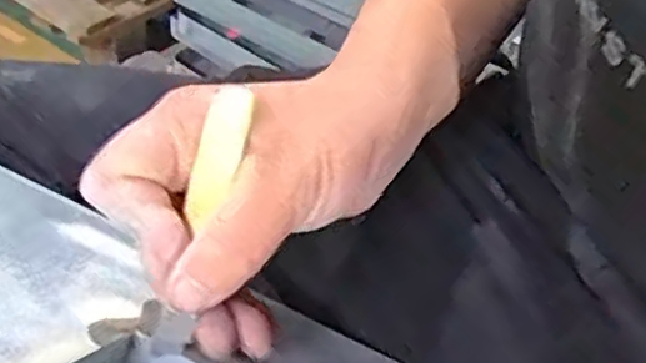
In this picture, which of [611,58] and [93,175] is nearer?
[611,58]

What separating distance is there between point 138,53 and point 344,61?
2.815ft

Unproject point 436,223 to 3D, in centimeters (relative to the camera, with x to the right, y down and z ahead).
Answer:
(5.2, 1.9, 36.8)

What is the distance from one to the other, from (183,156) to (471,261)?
142 millimetres

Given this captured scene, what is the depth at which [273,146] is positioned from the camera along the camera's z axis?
0.949ft

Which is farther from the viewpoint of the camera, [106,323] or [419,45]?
[419,45]

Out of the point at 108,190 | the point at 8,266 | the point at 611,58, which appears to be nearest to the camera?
the point at 611,58

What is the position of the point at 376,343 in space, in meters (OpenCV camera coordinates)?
(0.024, 0.073, 0.361)

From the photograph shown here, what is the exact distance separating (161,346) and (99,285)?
4.6 centimetres

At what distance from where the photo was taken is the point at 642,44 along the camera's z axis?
0.758 ft

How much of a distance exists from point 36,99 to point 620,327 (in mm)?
322

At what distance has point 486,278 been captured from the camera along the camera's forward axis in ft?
1.148

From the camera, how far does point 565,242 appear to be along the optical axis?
0.316 metres

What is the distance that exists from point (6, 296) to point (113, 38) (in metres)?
0.911

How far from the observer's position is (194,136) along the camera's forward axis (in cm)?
29.6

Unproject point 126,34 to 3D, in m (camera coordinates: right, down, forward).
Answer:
(-0.292, -0.219, 1.157)

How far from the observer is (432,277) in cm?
36.4

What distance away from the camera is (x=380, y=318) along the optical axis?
1.200ft

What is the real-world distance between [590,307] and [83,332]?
0.626 ft

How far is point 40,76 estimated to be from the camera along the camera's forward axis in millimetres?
457

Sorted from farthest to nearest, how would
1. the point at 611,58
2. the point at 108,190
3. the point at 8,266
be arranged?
the point at 8,266 → the point at 108,190 → the point at 611,58

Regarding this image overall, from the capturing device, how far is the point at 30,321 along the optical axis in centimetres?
28.6

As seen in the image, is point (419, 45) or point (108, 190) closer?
point (108, 190)
